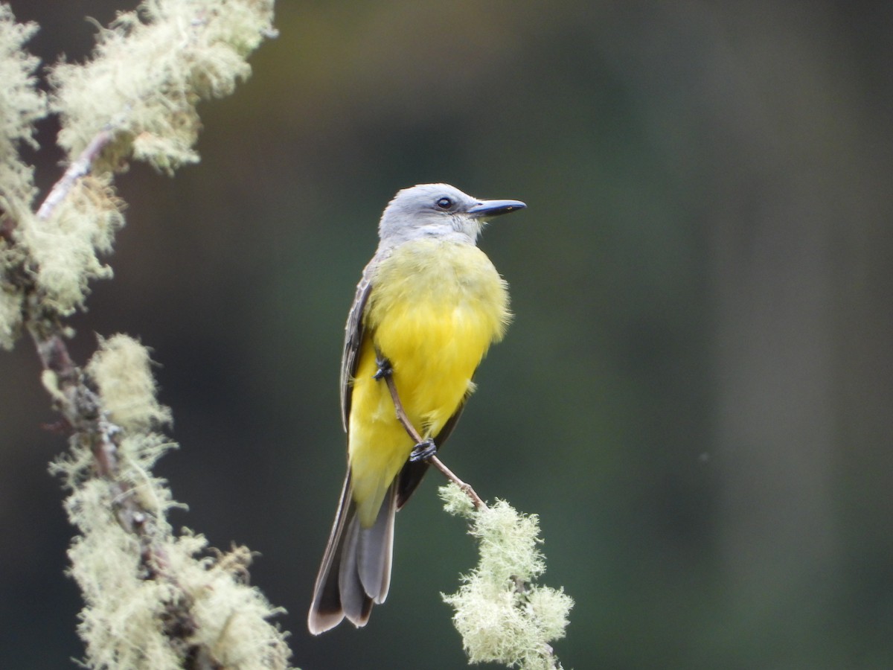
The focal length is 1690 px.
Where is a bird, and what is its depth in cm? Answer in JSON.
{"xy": [425, 366], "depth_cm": 67.7}
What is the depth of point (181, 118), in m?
0.547
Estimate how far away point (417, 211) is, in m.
0.733
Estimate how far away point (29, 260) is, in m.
0.481
